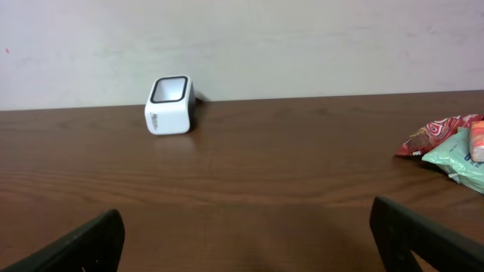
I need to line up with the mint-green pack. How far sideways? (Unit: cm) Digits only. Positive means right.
+26.9

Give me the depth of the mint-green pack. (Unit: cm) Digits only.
31.3

